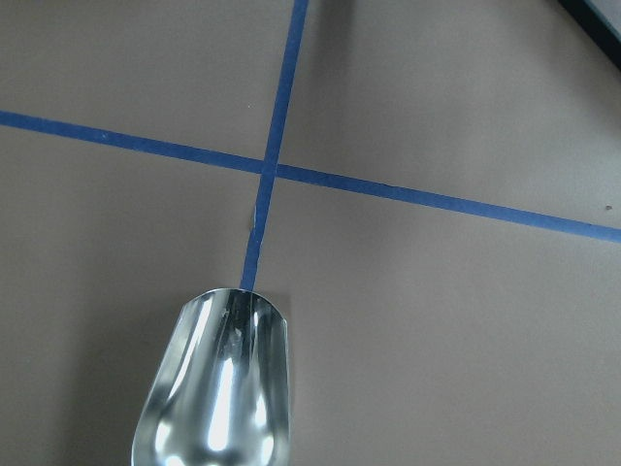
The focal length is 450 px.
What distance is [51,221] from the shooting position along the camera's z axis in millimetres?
313

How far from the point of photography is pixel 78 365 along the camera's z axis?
0.31 metres

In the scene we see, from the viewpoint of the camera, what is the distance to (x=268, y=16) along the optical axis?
325mm

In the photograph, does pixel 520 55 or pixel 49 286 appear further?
pixel 520 55

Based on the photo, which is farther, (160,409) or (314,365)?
(314,365)

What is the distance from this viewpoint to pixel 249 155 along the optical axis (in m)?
0.32

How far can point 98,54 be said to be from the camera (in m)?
0.32

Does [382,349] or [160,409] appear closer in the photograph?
[160,409]

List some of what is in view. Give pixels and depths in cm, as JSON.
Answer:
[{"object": "shiny metal scoop", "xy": [219, 387], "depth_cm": 29.5}]

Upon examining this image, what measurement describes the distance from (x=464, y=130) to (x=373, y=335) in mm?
166

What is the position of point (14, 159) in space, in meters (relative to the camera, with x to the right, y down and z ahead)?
(-0.207, -0.050, 0.311)

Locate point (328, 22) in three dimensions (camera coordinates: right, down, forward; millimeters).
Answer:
(12, -153, 328)

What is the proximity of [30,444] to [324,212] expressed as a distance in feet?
0.86

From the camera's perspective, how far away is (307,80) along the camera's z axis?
326mm

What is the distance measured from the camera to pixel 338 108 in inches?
12.89

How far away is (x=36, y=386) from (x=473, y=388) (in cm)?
31.2

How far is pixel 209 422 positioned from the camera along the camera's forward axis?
29.0cm

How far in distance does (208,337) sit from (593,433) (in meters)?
0.30
